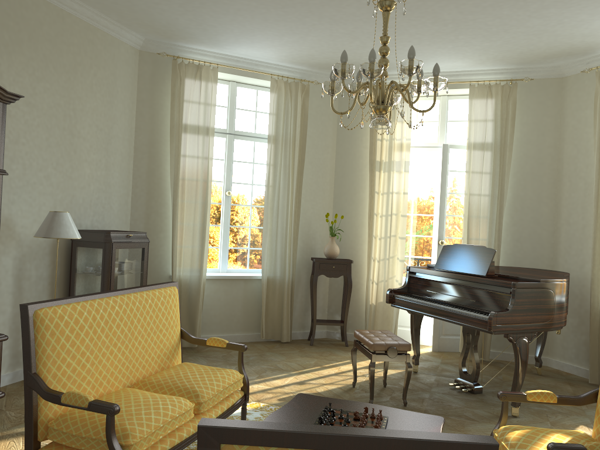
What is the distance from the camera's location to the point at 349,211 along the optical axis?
281 inches

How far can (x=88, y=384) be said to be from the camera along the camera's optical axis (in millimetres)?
2789

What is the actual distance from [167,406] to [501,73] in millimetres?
5688

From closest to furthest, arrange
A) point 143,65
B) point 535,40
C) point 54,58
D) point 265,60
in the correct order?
point 54,58 < point 535,40 < point 143,65 < point 265,60

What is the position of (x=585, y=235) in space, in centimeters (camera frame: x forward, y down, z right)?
(591, 12, 325)

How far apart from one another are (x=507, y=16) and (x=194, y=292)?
4412mm

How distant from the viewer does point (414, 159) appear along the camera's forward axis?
7164mm

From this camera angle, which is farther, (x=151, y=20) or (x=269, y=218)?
(x=269, y=218)

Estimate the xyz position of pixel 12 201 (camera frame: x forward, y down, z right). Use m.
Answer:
(4.56, -0.21, -2.52)

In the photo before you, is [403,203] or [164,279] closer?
[164,279]

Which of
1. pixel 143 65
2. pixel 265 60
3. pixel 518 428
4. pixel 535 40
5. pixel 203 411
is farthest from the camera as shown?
pixel 265 60

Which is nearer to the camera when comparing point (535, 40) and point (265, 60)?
point (535, 40)

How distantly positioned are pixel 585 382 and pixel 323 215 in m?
3.67

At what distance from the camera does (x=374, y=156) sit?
22.6 ft

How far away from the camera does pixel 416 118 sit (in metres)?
7.18

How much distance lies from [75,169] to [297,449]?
478cm

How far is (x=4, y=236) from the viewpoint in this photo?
450 centimetres

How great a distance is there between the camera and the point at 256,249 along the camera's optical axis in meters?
7.09

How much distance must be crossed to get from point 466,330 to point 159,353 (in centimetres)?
314

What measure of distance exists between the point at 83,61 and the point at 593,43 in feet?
17.3

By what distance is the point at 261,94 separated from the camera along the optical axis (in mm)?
7076

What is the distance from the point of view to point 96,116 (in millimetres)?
5477

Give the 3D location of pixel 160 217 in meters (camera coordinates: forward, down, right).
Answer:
(6.22, -0.09, -1.67)
